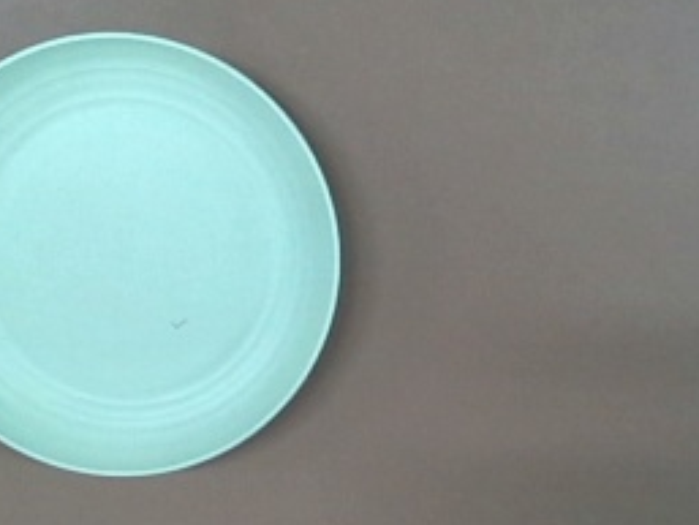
1. Quick one: depth of the green plate @ (121, 257) (centimetres)? No need to be exact.
54 cm
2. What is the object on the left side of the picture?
It's a round, mint-green plate.
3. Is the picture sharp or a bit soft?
It's a bit soft and grainy, though the main shapes are still clear.
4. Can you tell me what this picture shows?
A round, pale mint-green plate, cut off by the left edge of the frame, sits on a plain brownish-gray surface.
5. Between the green plate @ (121, 257) and pixel (240, 270), what's the distance (centimetres)? No need to be exact.
6 cm
